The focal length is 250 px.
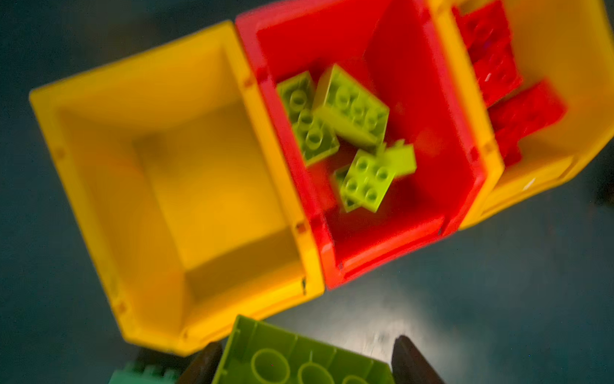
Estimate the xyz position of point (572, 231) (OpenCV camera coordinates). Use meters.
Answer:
(0.277, 0.039, 0.259)

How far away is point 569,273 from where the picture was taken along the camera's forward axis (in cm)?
25.7

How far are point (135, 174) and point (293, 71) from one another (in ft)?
0.497

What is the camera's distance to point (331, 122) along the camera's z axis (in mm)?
201

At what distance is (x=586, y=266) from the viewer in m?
0.259

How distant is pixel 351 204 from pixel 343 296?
0.280ft

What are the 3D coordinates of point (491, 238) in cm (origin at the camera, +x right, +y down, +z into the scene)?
(18.6, 4.4, 25.0)

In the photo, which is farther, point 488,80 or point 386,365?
point 488,80

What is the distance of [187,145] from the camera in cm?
22.1

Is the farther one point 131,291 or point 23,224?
point 23,224

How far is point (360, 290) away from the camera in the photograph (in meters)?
0.235

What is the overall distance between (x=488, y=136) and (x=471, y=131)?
12 millimetres

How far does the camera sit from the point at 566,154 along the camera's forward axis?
0.210m

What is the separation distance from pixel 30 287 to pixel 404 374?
300mm

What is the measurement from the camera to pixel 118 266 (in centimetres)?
14.3

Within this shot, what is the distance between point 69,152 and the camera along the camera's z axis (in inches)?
5.57

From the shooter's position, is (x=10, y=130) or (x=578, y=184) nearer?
(x=10, y=130)

